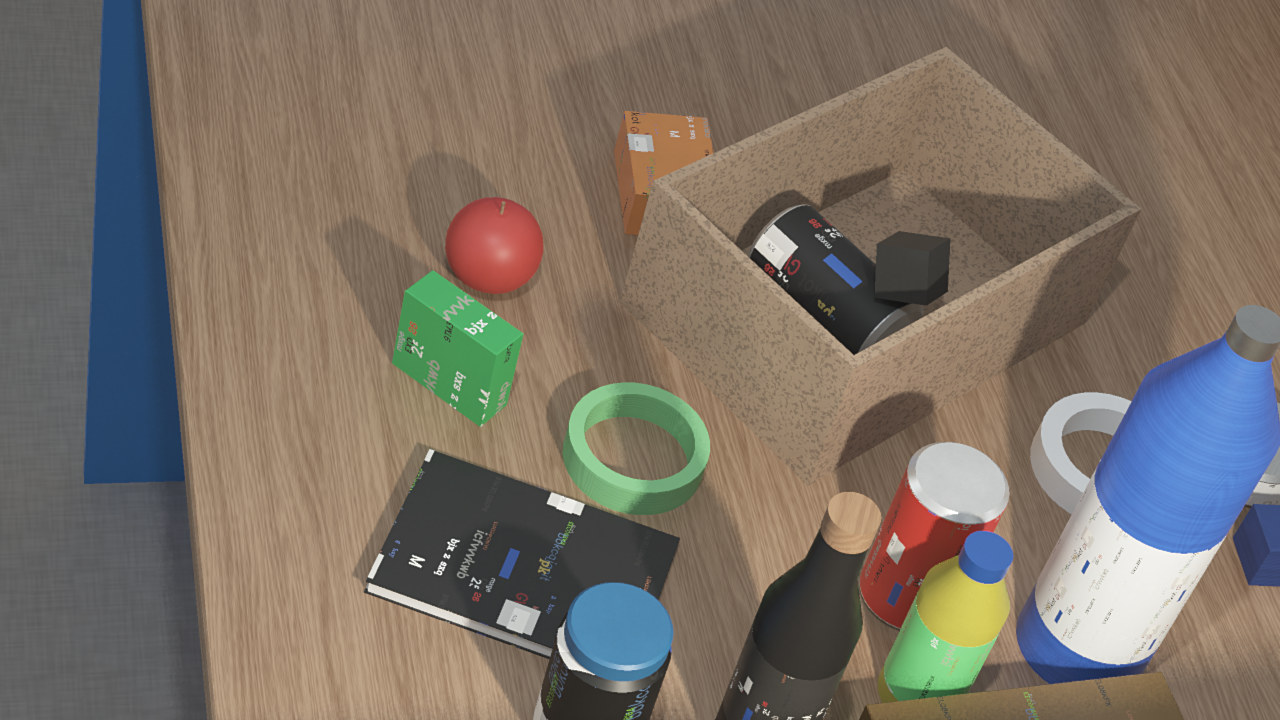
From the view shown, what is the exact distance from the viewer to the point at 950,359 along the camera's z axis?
1621 millimetres

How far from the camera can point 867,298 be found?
163.8 cm

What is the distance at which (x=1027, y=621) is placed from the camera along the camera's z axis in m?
1.526

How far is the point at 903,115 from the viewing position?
5.815 feet

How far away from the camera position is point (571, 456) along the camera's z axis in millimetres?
1552

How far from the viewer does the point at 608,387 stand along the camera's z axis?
158.9 centimetres

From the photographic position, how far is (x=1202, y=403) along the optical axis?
4.415ft

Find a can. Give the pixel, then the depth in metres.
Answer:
(829, 278), 1.650 metres

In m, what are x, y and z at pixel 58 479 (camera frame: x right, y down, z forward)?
(-0.657, 0.135, 2.643)

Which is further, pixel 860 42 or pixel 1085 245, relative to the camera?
pixel 860 42

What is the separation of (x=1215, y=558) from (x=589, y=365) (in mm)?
455

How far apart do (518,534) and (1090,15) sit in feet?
2.689

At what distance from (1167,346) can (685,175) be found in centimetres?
41.6

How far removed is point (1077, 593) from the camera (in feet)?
4.808

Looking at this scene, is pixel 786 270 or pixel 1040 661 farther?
pixel 786 270

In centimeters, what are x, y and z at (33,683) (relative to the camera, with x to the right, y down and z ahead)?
(-63.7, 34.0, 245.7)

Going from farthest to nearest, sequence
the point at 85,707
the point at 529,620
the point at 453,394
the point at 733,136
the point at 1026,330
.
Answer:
the point at 85,707 > the point at 733,136 > the point at 1026,330 > the point at 453,394 > the point at 529,620

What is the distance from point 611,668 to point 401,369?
34.9 cm

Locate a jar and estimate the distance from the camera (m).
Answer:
(607,656), 1.328 m
